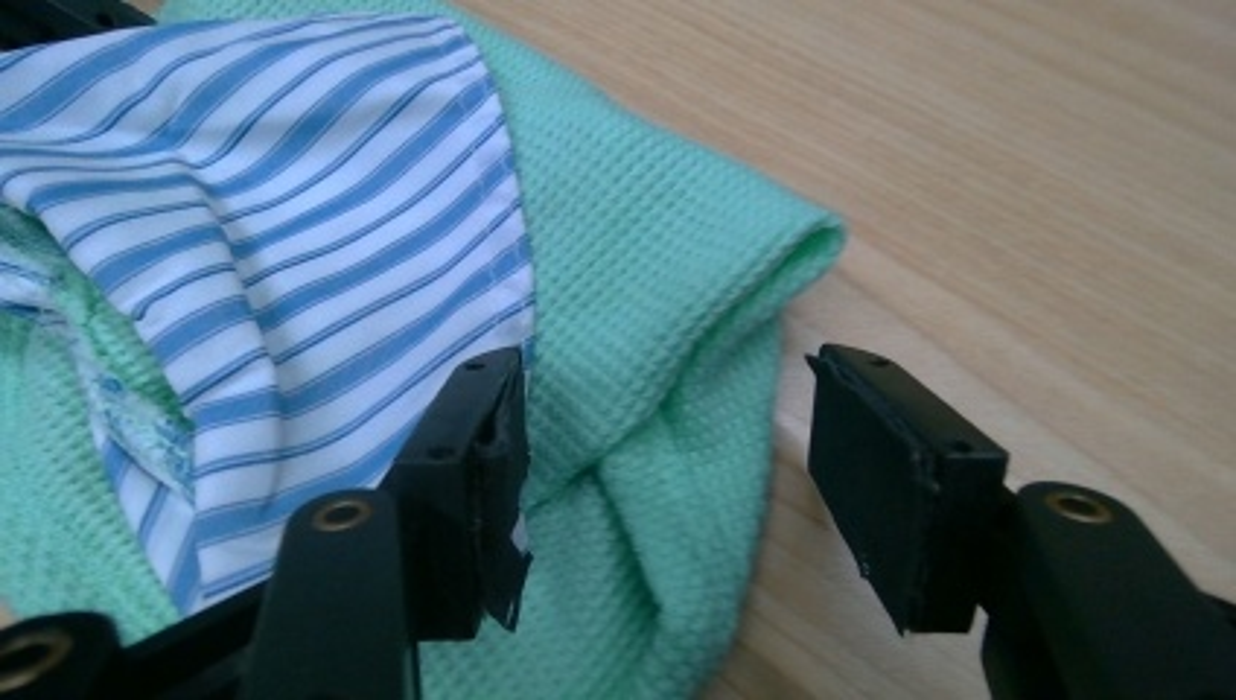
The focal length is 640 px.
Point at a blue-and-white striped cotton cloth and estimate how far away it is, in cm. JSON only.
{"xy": [260, 167], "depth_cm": 12.0}
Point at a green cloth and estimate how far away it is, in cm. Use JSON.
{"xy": [680, 246], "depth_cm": 9.8}
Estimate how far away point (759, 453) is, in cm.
9.1
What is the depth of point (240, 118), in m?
0.120
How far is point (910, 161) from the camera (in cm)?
14.3
